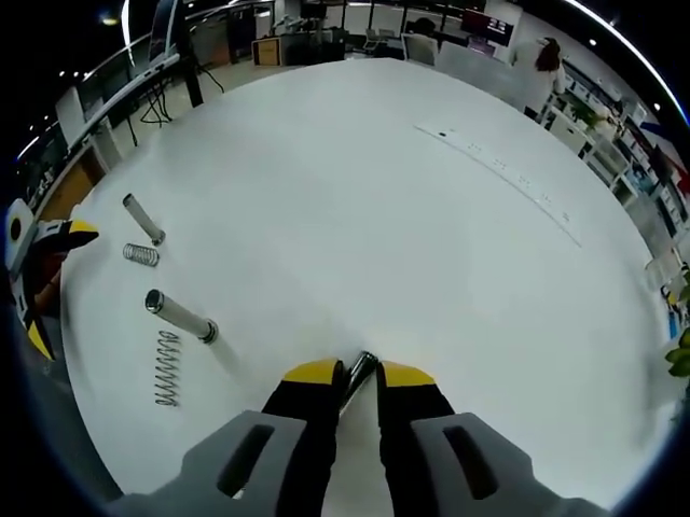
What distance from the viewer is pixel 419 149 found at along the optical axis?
241mm

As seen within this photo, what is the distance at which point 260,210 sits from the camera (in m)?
0.177

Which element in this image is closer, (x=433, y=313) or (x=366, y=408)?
(x=366, y=408)

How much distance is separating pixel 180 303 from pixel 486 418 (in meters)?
0.229

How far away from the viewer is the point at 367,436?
0.332ft

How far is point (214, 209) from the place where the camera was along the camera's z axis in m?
0.175

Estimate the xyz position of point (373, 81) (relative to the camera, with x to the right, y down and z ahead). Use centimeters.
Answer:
(4.4, -41.0, 39.4)

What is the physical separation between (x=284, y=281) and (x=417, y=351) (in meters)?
0.097

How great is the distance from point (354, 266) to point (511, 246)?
0.495 feet

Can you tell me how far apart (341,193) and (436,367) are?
0.507 feet

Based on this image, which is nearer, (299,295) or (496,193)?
(299,295)

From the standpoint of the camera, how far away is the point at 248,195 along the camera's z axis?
18.5cm

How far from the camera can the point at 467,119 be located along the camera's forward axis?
1.084ft

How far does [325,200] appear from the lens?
7.29 inches

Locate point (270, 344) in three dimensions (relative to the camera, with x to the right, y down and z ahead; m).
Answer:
(-0.051, 0.049, 0.125)

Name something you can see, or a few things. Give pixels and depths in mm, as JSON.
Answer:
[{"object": "metal pin", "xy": [362, 363], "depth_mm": 120}, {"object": "white tabletop", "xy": [356, 183], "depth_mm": 199}]

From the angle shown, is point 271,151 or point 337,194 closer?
point 337,194

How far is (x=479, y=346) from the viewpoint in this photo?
0.131m
